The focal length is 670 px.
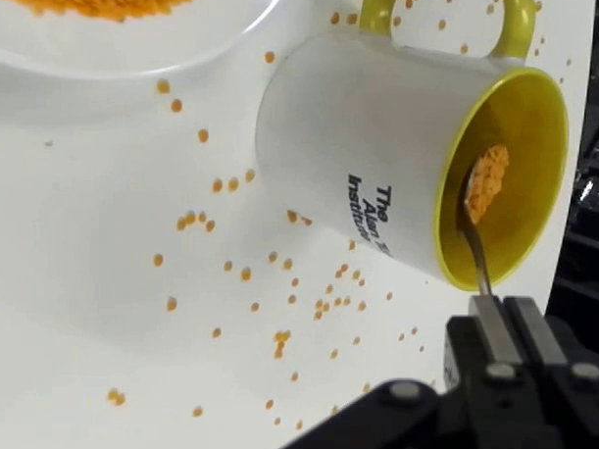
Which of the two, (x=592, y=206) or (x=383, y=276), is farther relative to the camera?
(x=592, y=206)

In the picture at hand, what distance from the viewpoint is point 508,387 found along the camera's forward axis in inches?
4.45

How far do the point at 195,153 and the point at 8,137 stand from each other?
0.217ft

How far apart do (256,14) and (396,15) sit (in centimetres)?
9.5

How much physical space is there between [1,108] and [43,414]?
109 mm

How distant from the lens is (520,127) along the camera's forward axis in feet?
0.84

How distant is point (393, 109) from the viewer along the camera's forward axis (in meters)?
0.23

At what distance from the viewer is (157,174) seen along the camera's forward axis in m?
0.25

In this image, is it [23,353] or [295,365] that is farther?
[295,365]

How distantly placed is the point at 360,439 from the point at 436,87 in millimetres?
145

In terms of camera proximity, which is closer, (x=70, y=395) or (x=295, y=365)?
(x=70, y=395)

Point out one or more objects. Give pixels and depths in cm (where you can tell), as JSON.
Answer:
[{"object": "white mug", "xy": [362, 132], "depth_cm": 23.2}, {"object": "plate", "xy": [146, 49], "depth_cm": 21.7}, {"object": "metal spoon", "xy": [479, 261]}]

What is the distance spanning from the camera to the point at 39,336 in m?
0.24

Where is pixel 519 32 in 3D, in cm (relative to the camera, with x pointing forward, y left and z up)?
(22.5, -7.5, 6.5)

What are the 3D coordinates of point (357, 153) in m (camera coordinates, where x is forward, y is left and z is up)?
(0.233, -0.021, 0.025)

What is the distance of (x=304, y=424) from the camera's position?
356 millimetres

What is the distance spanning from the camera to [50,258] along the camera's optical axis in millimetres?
233

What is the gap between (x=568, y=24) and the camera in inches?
16.20
